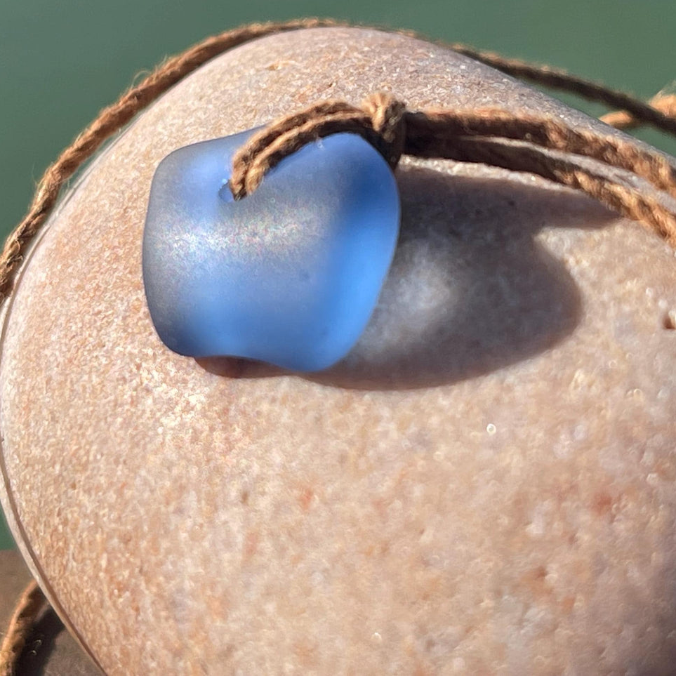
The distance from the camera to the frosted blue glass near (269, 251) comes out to 9 cm.
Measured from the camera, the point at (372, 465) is 9 cm away.
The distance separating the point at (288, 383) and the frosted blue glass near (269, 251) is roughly 1 cm.
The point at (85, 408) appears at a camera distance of 10 cm.
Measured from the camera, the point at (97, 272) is 10 cm away.
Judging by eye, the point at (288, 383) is 9 cm from the camera.
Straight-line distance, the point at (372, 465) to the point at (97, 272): 3 cm.
